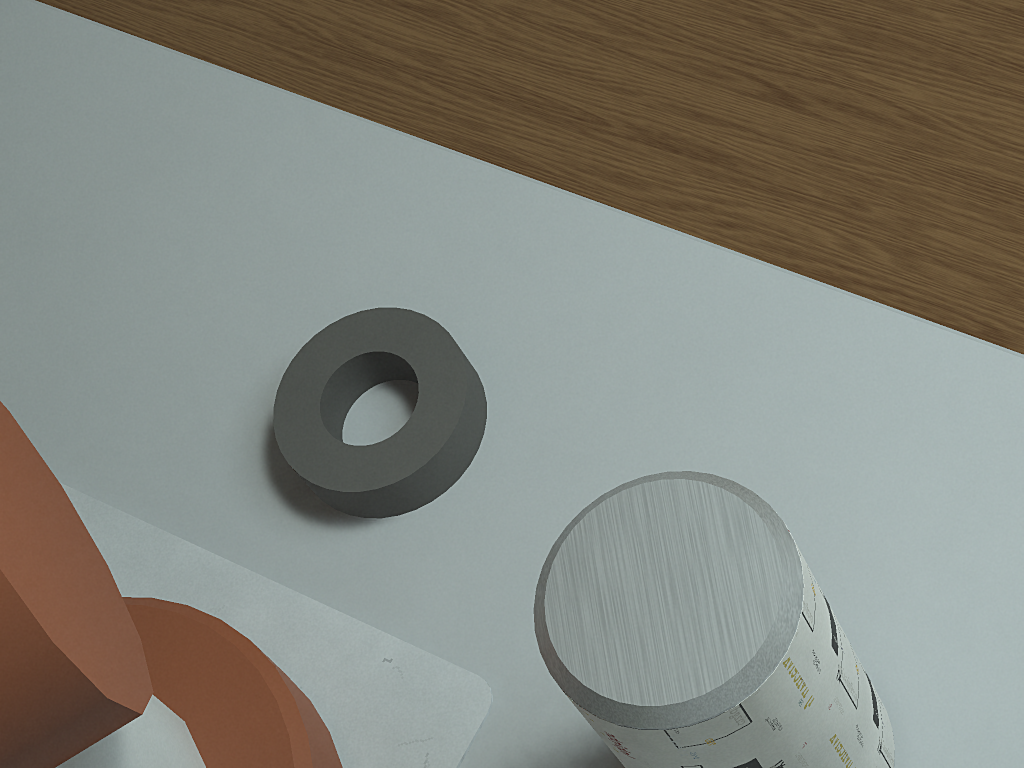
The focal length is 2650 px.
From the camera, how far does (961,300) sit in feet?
4.892

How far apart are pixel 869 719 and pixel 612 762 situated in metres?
0.089

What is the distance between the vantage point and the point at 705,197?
1.577m

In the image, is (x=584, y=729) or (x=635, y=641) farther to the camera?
(x=584, y=729)

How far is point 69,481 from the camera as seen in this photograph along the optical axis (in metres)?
0.846

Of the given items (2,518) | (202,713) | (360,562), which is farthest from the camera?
(360,562)

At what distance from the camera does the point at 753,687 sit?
0.611 m

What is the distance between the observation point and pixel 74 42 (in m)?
0.933

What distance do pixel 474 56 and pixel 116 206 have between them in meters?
0.809

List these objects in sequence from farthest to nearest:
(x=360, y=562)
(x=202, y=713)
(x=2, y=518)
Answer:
1. (x=360, y=562)
2. (x=202, y=713)
3. (x=2, y=518)

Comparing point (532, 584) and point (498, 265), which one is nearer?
point (532, 584)

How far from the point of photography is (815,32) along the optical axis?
5.272 feet

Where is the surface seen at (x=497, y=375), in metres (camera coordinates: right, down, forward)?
(-0.004, -0.003, 0.814)

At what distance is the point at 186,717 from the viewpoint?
75.0 centimetres

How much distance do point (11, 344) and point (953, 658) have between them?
33.7cm

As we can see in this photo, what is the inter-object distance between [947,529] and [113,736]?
238mm

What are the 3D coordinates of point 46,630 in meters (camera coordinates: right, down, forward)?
(-0.103, 0.054, 0.585)

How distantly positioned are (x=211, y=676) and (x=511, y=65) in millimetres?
961

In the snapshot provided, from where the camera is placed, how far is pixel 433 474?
79.1cm

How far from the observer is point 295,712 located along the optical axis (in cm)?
74.3

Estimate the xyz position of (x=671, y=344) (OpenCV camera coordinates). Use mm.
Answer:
(48, -12, 800)

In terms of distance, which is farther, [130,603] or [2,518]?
[130,603]

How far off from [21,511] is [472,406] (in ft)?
0.657
